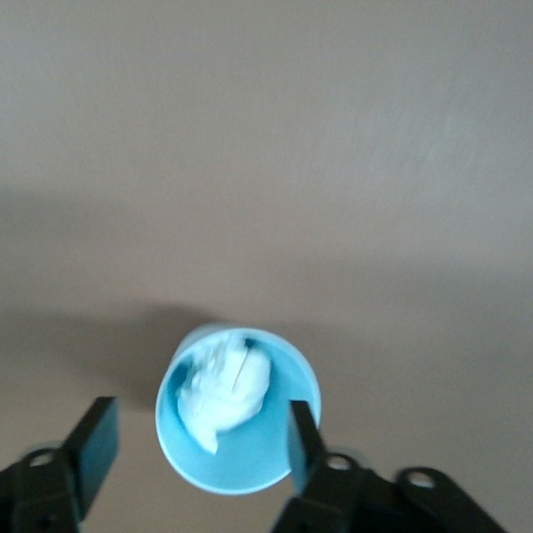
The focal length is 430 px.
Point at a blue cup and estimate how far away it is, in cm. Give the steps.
Pixel: (253, 453)
Edge pixels: (200, 488), (272, 333)
Span in pixels = sqrt((272 - 200)^2 + (488 - 333)^2) = 171 px
True span: about 8.7 cm
Depth = focal length * true span / span in pixels = 430 * 8.7 / 171 = 21.9 cm
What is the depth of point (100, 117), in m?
0.24
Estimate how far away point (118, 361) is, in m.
0.27
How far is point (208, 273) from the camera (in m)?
0.26
